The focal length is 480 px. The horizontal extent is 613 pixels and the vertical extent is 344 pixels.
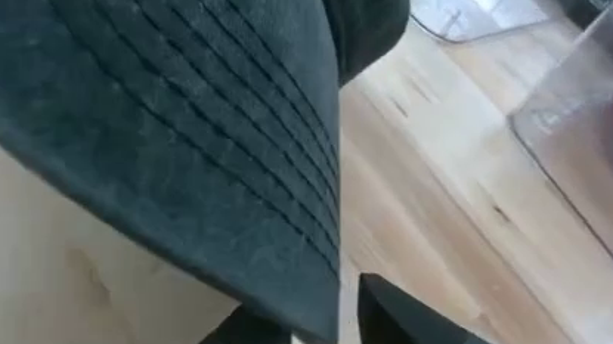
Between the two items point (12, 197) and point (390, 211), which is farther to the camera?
point (390, 211)

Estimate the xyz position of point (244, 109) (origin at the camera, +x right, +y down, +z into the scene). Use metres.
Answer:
(-0.010, -0.010, 0.080)

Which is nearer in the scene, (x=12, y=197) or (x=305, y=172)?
(x=305, y=172)

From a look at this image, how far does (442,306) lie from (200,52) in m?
0.163

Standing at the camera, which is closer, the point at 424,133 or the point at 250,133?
the point at 250,133

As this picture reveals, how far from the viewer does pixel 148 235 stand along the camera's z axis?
6.2 centimetres

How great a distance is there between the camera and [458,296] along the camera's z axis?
206 millimetres

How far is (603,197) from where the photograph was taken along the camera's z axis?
11.86 inches

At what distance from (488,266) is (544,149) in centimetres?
11.8

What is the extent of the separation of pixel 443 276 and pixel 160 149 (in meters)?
0.172

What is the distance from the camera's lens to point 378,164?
235 mm

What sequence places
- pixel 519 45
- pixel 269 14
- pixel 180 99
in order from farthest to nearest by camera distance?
pixel 519 45, pixel 269 14, pixel 180 99

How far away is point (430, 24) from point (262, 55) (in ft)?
0.935

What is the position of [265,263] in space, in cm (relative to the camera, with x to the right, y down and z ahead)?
(-0.7, 1.6, 8.1)

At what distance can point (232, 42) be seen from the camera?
7.9 centimetres

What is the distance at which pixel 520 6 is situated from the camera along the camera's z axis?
43.1 cm

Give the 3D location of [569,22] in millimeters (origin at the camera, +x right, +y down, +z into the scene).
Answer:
(240, -136, 462)

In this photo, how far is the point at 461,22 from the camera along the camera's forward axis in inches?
14.39

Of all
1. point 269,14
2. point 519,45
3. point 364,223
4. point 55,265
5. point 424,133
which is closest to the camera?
point 269,14

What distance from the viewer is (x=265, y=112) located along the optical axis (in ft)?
0.278

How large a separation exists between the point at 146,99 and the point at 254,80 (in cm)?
2.4

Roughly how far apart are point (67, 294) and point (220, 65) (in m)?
0.102

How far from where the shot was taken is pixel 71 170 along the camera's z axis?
0.176 ft
